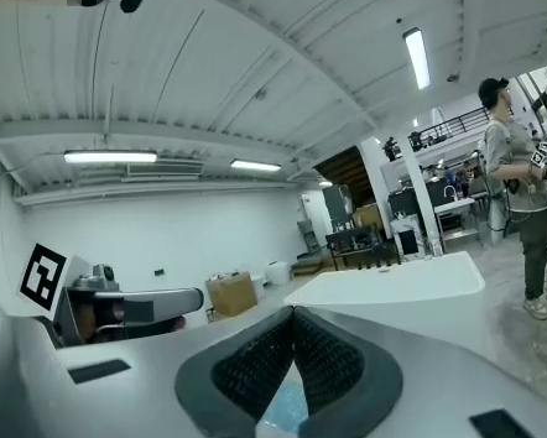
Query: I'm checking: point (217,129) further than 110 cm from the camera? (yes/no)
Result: yes
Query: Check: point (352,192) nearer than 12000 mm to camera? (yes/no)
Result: yes
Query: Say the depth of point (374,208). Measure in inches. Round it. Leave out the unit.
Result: 141
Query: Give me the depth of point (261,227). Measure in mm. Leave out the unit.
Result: 4816
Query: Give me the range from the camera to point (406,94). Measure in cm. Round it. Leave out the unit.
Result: 239
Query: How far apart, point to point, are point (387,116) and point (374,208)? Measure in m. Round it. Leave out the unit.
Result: 1.94
